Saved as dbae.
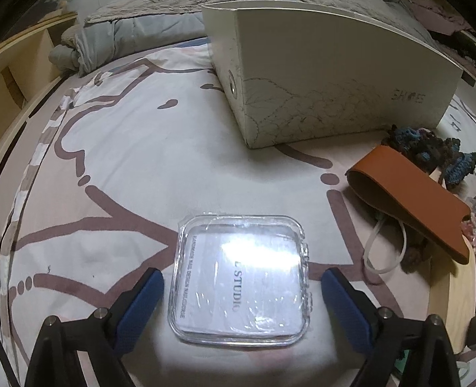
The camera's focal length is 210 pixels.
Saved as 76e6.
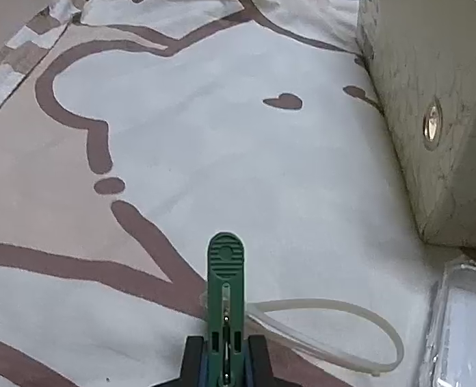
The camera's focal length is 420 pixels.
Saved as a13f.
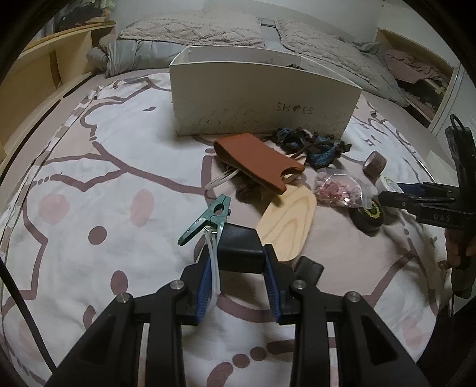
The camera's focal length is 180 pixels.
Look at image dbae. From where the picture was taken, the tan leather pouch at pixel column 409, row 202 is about 93 mm away.
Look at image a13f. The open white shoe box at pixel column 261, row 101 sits 230 mm from the camera.
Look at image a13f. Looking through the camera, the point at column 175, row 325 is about 55 mm away.
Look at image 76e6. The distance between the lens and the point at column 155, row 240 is 174 mm.
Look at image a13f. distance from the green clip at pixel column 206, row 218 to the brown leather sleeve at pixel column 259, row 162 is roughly 87 mm
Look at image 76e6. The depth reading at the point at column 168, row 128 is 235 mm.
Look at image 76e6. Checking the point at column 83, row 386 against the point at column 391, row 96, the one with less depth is the point at column 83, row 386.
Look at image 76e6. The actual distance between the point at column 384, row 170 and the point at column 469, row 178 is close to 68 mm.
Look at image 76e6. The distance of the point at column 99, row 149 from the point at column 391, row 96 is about 181 mm.
